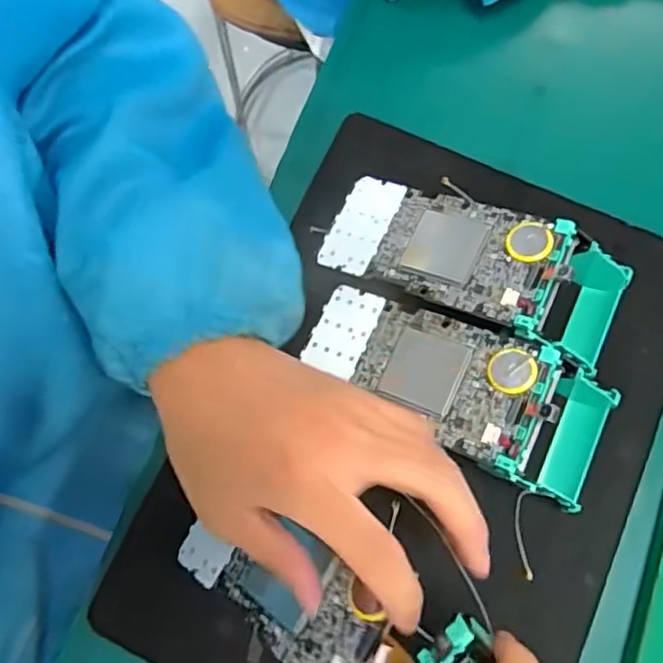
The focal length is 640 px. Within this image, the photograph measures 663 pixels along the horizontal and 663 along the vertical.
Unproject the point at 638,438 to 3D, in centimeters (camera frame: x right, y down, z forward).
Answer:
(17.6, 6.2, 37.1)

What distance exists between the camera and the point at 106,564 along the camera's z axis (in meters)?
0.352

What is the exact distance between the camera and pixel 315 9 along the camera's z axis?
703mm

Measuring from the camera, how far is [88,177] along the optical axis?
0.285 metres

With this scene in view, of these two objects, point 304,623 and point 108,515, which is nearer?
point 304,623

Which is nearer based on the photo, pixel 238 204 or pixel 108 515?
pixel 238 204

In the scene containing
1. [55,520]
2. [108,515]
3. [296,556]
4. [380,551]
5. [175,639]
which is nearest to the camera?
[380,551]

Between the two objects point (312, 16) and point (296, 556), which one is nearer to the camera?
point (296, 556)

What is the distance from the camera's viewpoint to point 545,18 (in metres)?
0.465

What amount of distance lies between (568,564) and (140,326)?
0.850ft

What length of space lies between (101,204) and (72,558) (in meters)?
0.240

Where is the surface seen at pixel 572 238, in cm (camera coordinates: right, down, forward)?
(13.2, -5.1, 35.2)

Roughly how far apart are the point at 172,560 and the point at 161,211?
0.191m

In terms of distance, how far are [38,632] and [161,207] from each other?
268mm

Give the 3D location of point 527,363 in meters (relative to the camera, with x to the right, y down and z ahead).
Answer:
(0.102, 0.017, 0.336)

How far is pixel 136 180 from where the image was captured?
0.291 metres

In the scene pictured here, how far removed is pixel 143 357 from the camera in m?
0.275

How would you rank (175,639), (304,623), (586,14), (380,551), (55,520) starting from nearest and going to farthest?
(380,551) → (304,623) → (175,639) → (55,520) → (586,14)

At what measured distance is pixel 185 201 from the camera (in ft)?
0.951

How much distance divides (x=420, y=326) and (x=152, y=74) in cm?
19.9

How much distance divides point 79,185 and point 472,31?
316 millimetres

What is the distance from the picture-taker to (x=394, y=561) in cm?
23.4

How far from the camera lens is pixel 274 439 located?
9.61 inches
